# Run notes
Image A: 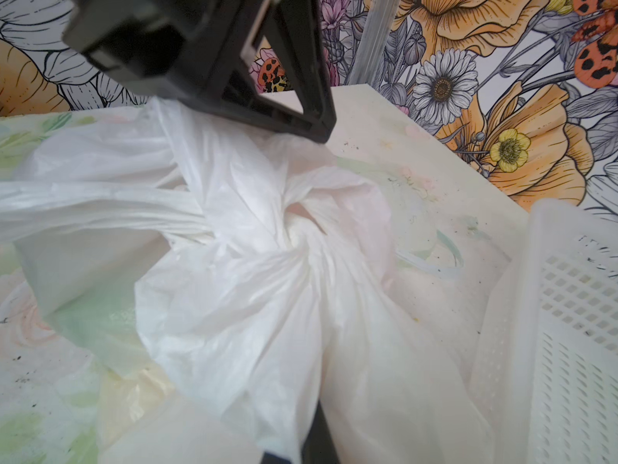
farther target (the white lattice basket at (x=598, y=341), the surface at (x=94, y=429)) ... the white lattice basket at (x=598, y=341)
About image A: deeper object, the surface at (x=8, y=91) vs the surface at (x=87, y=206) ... the surface at (x=8, y=91)
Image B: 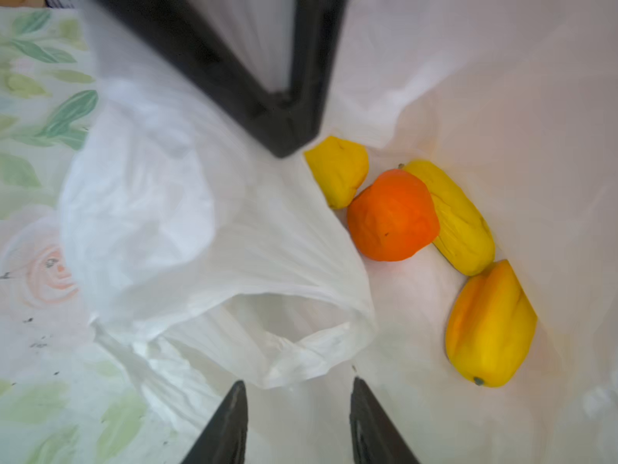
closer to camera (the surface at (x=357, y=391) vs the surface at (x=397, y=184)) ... the surface at (x=357, y=391)
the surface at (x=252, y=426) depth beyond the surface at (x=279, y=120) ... 102 mm
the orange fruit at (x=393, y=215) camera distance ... 210 mm
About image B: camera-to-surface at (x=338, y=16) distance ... 58 mm
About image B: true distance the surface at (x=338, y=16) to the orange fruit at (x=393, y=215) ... 166 mm
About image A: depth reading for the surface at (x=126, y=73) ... 85 mm
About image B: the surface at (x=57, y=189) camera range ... 201 mm
